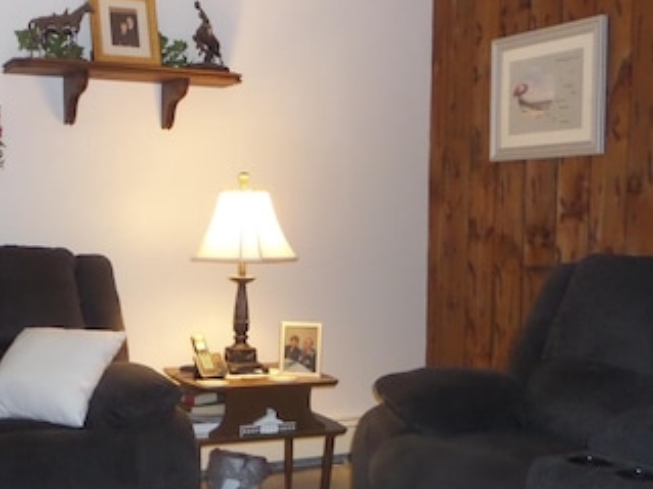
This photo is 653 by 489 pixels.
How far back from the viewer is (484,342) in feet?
14.0

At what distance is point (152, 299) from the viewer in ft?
12.9

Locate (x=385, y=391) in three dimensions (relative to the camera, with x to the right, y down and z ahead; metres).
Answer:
(0.18, 0.46, 3.04)

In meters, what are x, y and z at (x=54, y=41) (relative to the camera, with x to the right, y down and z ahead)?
(-1.02, -0.76, 3.59)

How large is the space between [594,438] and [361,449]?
0.80 m

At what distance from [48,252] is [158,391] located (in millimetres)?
839

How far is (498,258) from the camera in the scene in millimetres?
4192

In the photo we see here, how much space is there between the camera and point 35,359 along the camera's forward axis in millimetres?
2923

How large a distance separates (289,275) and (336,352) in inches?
17.0

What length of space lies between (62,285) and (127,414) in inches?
28.8

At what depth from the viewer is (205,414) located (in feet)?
11.7

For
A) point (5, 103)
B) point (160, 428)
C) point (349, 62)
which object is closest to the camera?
point (160, 428)

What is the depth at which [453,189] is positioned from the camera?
4.48 metres

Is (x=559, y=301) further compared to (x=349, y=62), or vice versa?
(x=349, y=62)

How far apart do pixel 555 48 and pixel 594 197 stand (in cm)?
62

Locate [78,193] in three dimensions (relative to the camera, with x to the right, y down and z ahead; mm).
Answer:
(-987, -204, 3794)

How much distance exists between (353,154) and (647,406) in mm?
2034

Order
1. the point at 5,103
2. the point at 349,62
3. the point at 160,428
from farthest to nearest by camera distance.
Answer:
1. the point at 349,62
2. the point at 5,103
3. the point at 160,428

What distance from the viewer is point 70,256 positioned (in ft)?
11.3

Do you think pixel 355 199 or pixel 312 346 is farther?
pixel 355 199

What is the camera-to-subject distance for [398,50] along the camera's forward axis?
4.52 m

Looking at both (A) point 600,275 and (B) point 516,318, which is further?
(B) point 516,318

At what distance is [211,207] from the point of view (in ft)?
13.4
